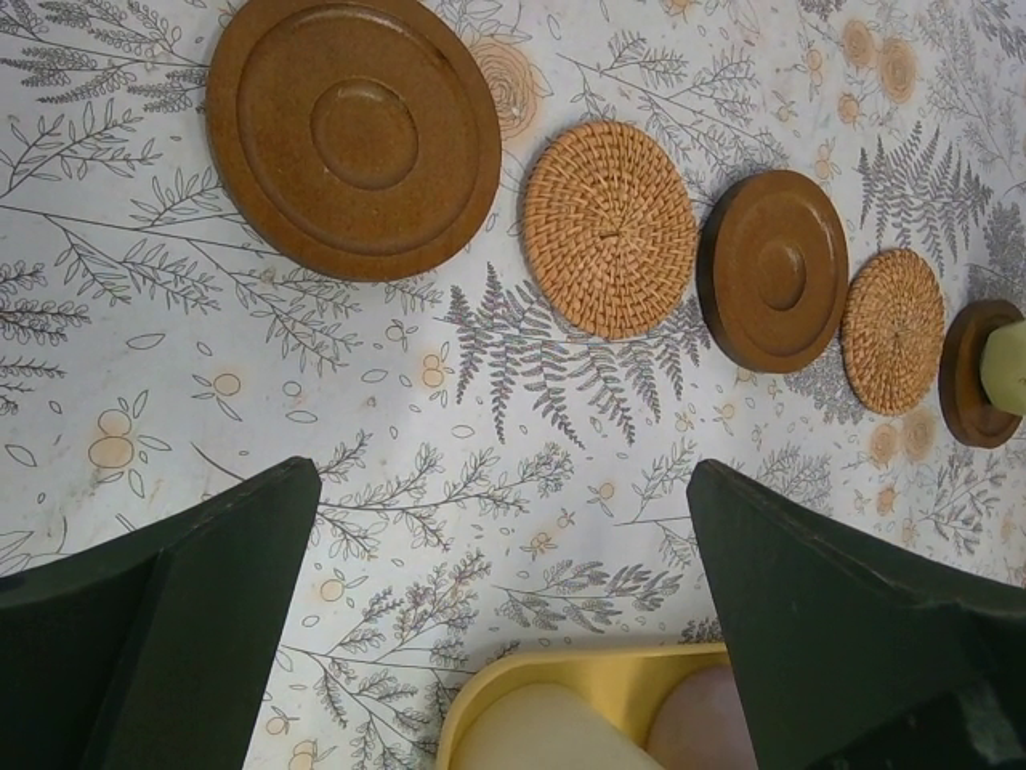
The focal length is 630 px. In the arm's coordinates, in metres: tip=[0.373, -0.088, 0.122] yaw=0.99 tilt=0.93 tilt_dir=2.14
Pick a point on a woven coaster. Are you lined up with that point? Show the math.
Woven coaster: pixel (611, 231)
Going straight down, the gripper lands at: (369, 427)
Offset right in the picture: about 0.110 m
Offset up in the picture: about 0.086 m
Picture right, in the arm's axes = (cos(yaw), sin(yaw)) = (cos(0.99), sin(0.99)) = (0.549, 0.836)
Picture up, in the arm's axes = (-sin(yaw), cos(yaw)) = (-0.836, 0.549)
Move = offset right * picture right + offset up * picture up = 0.110 * (0.549, 0.836) + 0.086 * (-0.836, 0.549) = (-0.012, 0.139) m
Goal = tip + move = (0.373, -0.088) + (-0.012, 0.139) = (0.361, 0.051) m
Length of the move = sqrt((-0.012)^2 + 0.139^2) = 0.140 m
Lined up (within 0.02 m)? 0.140 >= 0.02, so no
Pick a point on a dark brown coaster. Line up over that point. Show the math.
Dark brown coaster: pixel (973, 421)
Going straight down, the gripper lands at: (369, 427)
Offset right in the picture: about 0.432 m
Offset up in the picture: about -0.015 m
Picture right, in the arm's axes = (cos(yaw), sin(yaw)) = (cos(0.99), sin(0.99)) = (0.549, 0.836)
Picture up, in the arm's axes = (-sin(yaw), cos(yaw)) = (-0.836, 0.549)
Move = offset right * picture right + offset up * picture up = 0.432 * (0.549, 0.836) + (-0.015) * (-0.836, 0.549) = (0.250, 0.353) m
Goal = tip + move = (0.373, -0.088) + (0.250, 0.353) = (0.623, 0.265) m
Length of the move = sqrt(0.250^2 + 0.353^2) = 0.433 m
Lined up before moving (within 0.02 m)? 0.433 >= 0.02, so no
